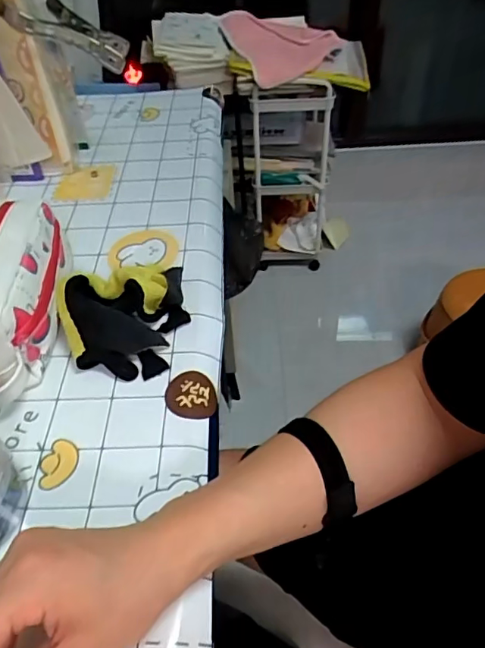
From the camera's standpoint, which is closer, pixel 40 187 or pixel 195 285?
pixel 195 285

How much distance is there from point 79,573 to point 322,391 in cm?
159.9

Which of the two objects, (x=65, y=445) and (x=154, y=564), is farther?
(x=65, y=445)

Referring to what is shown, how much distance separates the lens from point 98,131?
788 mm

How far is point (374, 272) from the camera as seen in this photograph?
5.996 ft

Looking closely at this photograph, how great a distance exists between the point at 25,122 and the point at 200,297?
0.331 meters

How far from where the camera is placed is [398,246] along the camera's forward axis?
1840mm

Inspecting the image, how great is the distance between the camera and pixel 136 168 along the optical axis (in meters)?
0.713

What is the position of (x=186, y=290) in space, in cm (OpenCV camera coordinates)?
(-5.9, -3.5, 54.0)

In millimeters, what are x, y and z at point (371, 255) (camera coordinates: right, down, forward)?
(460, -244, 1823)

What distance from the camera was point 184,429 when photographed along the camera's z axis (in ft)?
1.416

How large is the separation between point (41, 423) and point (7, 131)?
0.408m

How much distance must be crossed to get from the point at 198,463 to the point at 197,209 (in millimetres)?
347

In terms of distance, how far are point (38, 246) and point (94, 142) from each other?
34.4 centimetres

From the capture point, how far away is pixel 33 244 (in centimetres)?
47.8

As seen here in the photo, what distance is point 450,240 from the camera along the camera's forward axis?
1.847 meters

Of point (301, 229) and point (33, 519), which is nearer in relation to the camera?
point (33, 519)

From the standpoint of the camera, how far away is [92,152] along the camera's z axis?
749mm

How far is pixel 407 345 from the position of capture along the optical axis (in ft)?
5.050

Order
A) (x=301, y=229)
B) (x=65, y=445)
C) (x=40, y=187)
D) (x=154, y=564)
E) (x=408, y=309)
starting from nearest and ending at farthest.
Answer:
1. (x=154, y=564)
2. (x=65, y=445)
3. (x=40, y=187)
4. (x=301, y=229)
5. (x=408, y=309)

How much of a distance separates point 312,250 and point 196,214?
1107 mm

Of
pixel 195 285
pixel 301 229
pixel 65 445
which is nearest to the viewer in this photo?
pixel 65 445

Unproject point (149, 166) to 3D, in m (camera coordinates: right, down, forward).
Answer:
(-0.130, -0.220, 0.715)
